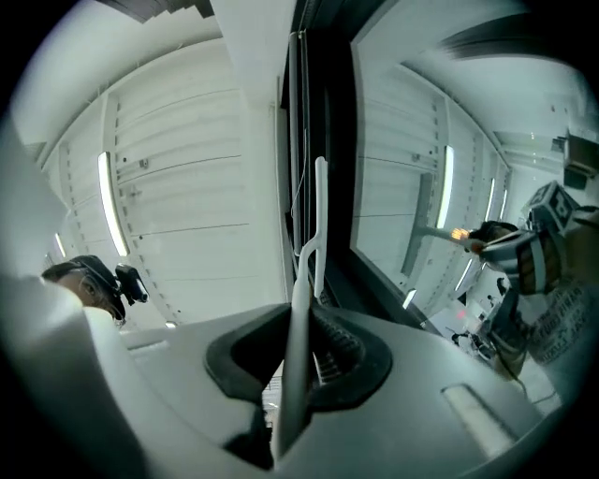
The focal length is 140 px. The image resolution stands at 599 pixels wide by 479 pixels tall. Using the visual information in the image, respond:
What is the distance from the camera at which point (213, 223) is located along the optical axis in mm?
1427

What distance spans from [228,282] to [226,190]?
3.938 ft

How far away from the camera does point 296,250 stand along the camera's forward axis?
52.6 cm

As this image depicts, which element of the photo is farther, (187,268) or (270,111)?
(187,268)

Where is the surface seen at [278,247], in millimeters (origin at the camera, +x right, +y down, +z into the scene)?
(-238, 123, 1490)

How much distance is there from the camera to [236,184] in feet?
4.313

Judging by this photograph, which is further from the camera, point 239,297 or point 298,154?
point 239,297

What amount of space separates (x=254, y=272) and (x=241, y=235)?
531 millimetres

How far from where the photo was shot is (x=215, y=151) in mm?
1154

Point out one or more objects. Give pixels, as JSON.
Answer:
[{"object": "blade", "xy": [319, 210]}, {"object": "handle", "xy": [299, 319]}]

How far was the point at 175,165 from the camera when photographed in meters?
1.107

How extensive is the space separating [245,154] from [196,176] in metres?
0.571

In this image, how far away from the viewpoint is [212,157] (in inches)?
46.19

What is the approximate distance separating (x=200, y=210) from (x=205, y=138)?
75.3cm

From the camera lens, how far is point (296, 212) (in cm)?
47.0

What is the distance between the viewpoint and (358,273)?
15.74 inches

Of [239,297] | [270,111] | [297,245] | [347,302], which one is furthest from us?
[239,297]

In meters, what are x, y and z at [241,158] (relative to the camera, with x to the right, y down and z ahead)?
(-0.584, -0.755, 1.226)
